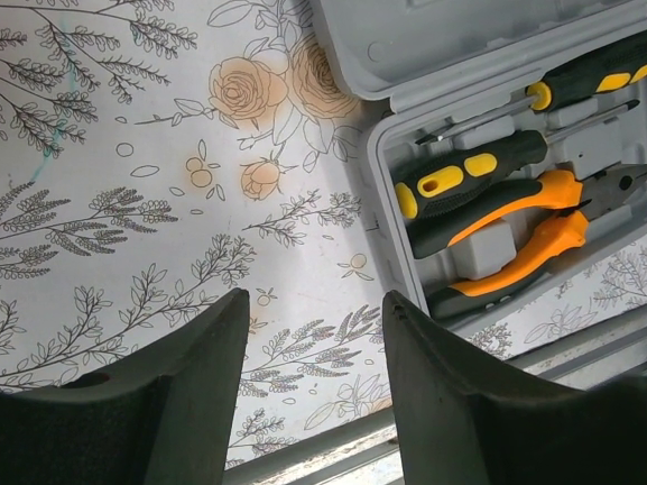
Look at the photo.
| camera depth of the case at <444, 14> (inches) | 8.1 |
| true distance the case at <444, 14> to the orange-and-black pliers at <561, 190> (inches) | 4.3 |
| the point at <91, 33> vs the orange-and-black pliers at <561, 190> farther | orange-and-black pliers at <561, 190> |
